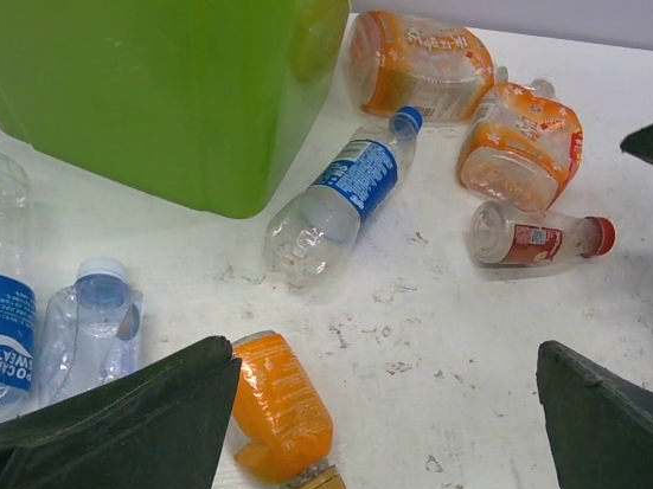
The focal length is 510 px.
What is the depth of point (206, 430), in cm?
12.6
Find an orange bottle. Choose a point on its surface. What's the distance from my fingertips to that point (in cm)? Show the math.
Where the fingertips would meet: at (383, 348), depth ≈ 14.9 cm
Orange bottle: at (280, 411), depth ≈ 31.4 cm
Ahead = object depth - fingertip depth = 31.4 - 14.9 = 16.5 cm
Right of the fingertips ≈ -6.9 cm
Down from the fingertips ≈ 5.7 cm
Distance = sqrt(ahead^2 + right^2 + down^2) = sqrt(16.5^2 + (-6.9)^2 + 5.7^2) = 18.8 cm
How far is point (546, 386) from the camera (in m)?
0.139
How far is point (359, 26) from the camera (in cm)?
52.2
